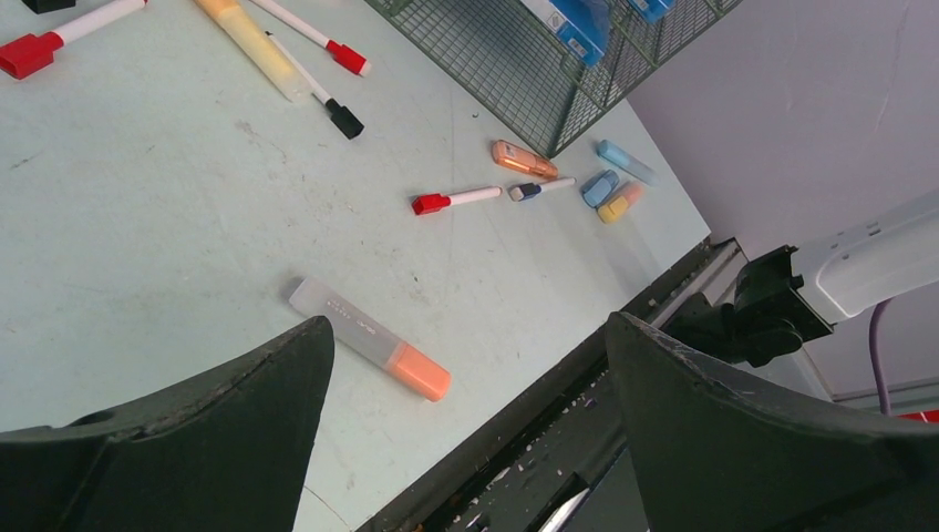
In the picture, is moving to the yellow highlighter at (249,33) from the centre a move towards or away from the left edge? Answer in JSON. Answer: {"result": "towards"}
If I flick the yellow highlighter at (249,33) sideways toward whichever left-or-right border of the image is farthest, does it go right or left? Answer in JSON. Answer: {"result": "right"}
